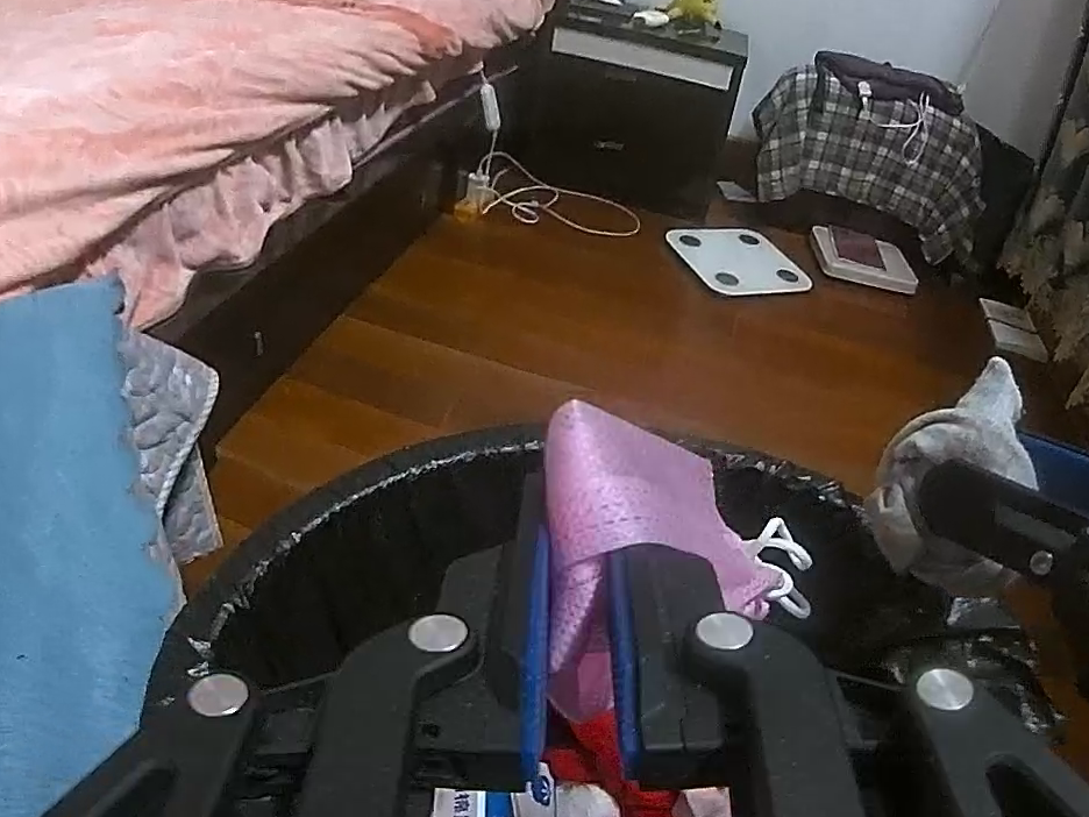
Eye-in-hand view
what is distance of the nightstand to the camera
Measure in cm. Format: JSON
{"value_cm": 170.3}

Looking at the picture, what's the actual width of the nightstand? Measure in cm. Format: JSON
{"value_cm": 46.6}

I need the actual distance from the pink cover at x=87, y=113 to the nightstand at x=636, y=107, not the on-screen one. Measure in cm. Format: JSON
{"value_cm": 130.1}

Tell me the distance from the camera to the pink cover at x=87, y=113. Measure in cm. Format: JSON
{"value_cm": 63.7}

